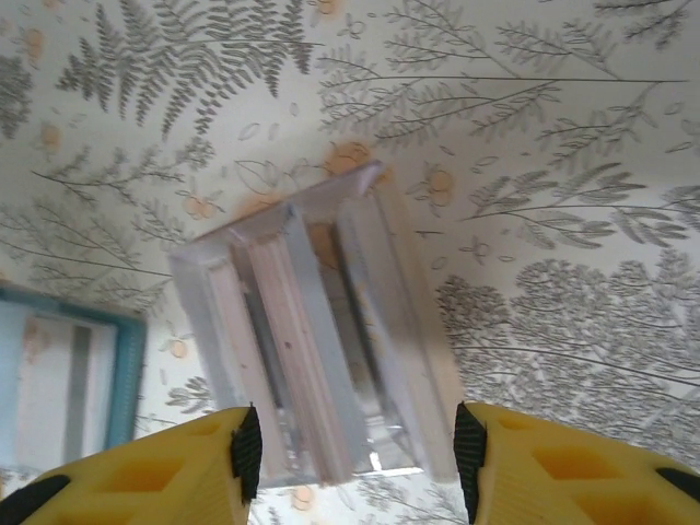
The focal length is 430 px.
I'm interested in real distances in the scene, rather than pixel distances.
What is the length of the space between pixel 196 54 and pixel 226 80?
0.080 feet

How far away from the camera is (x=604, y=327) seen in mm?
180

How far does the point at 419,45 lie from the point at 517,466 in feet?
0.619

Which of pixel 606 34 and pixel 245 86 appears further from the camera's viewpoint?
pixel 245 86

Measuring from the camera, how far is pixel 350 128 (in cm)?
20.7

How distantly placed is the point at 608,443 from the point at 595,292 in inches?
5.05

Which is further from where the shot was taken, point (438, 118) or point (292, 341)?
point (438, 118)

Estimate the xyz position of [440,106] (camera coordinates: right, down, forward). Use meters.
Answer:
(0.040, -0.072, 0.196)

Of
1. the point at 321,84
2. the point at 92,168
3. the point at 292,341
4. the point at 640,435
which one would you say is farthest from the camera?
the point at 92,168

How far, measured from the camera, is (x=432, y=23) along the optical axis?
0.645ft

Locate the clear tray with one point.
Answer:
[318,350]

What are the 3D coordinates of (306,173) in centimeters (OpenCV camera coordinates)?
(-2.3, -4.4, 21.2)

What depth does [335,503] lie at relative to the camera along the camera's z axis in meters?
0.209

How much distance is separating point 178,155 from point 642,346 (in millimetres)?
240

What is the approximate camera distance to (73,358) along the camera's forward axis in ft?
0.766

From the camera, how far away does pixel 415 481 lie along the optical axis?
0.656 feet

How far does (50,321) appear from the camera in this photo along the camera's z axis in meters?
0.238

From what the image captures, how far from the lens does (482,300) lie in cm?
19.2
